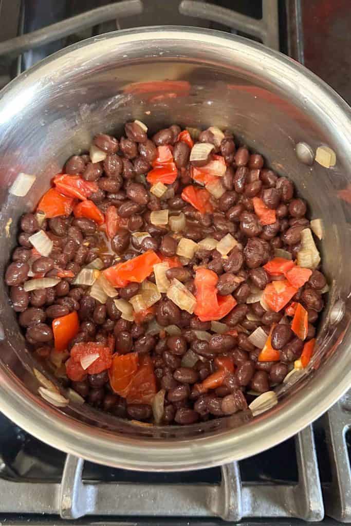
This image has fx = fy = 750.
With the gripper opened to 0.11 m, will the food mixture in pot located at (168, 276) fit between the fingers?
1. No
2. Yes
1. No
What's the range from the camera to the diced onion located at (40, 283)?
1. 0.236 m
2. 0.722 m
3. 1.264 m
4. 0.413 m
4. 0.413 m
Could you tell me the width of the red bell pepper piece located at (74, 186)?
0.013 m.
